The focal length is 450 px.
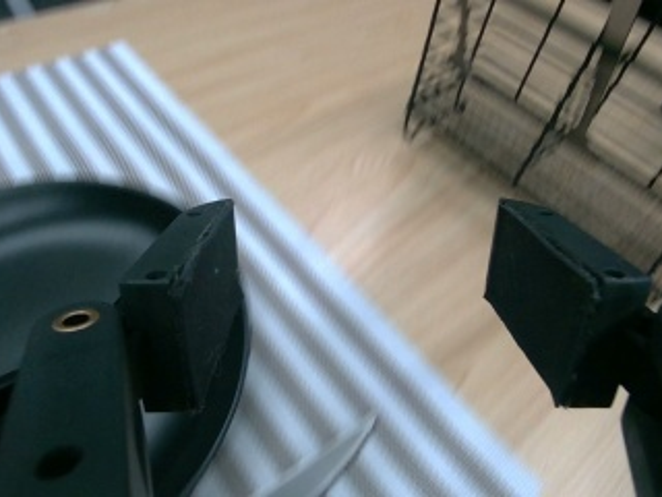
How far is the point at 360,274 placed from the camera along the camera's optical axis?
0.894ft

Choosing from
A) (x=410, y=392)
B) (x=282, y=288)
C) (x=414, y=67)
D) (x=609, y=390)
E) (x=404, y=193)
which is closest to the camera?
(x=609, y=390)

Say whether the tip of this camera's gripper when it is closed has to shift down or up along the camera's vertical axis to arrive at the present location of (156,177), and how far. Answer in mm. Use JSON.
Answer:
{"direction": "up", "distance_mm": 44}

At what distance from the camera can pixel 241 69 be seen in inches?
15.37

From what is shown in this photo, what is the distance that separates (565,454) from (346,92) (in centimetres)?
30.3

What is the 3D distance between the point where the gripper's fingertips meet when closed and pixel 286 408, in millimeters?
145

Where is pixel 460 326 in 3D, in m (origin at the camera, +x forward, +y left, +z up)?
(0.256, -0.074, -0.045)

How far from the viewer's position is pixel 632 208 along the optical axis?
315 millimetres

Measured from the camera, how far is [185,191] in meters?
0.303

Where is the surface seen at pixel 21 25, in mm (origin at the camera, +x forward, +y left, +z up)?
(407, 278, 201)

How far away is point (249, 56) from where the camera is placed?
1.321ft

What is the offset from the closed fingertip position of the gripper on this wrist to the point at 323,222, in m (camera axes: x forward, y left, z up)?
(0.187, 0.011, 0.012)

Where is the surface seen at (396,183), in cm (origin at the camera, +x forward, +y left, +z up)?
(32.0, -4.7, 4.7)

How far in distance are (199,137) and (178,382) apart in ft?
0.939

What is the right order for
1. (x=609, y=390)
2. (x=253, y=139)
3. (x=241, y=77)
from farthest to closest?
(x=241, y=77) → (x=253, y=139) → (x=609, y=390)

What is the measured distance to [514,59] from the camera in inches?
17.08

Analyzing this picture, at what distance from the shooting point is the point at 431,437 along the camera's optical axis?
0.219m

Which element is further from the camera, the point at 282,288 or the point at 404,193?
the point at 404,193

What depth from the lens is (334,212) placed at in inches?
11.84

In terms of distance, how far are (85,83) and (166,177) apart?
132mm

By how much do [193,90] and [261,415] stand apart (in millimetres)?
270

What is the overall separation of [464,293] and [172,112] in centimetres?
25.5

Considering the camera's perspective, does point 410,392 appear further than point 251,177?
No

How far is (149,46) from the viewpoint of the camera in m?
0.402

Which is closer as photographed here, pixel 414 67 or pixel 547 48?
pixel 414 67

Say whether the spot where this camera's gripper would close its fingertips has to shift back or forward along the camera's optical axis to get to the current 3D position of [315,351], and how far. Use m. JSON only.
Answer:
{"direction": "forward", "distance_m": 0.134}

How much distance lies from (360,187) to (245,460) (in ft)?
0.617
